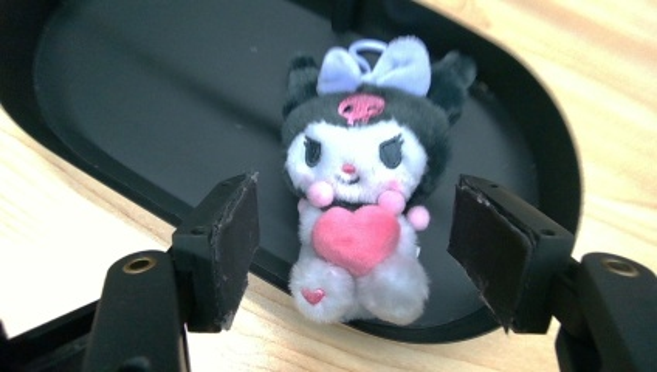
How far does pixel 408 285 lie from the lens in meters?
0.110

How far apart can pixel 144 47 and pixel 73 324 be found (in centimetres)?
17.6

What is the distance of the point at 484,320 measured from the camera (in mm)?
149

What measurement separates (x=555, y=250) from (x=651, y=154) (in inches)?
7.46

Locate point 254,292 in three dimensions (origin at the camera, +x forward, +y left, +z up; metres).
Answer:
(0.161, 0.035, -0.051)

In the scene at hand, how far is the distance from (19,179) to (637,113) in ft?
1.133

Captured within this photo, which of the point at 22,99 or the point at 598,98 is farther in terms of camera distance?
the point at 598,98

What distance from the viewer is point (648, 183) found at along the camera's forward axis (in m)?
0.188

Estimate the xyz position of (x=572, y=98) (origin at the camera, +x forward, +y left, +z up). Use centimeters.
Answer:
(20.0, -14.7, 5.2)

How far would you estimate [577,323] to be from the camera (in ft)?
0.207

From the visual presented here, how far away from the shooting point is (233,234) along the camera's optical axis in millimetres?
81

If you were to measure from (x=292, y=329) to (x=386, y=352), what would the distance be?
46mm

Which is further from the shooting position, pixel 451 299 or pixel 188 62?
pixel 188 62

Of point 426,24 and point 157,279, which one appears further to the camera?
point 426,24

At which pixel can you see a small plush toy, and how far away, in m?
[358, 182], 0.128 m

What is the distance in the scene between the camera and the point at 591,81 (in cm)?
20.4

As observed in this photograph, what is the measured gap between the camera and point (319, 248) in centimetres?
11.9

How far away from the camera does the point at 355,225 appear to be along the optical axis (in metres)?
0.119

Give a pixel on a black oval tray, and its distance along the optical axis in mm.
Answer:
[154, 86], 185 mm
